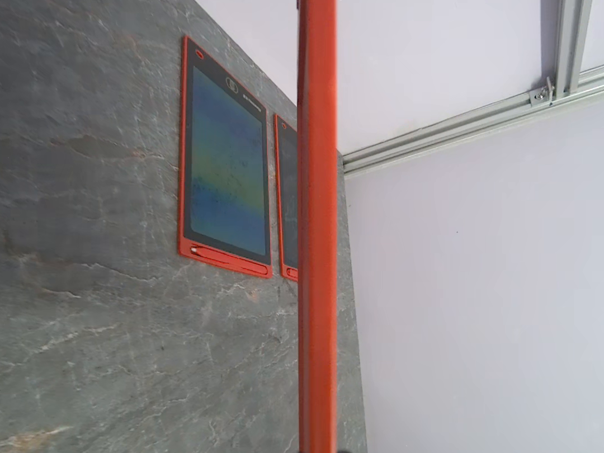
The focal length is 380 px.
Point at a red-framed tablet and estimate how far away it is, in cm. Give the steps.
Pixel: (222, 128)
Edges: (225, 69), (225, 268)
Span in pixels = 268 - 69 = 199 px
True span ≈ 22.5 cm
Distance from the camera = focal length · true span / span in pixels = 380 · 22.5 / 199 = 43.0 cm
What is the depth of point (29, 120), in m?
0.247
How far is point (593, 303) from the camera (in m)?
0.594
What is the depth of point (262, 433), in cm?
40.3
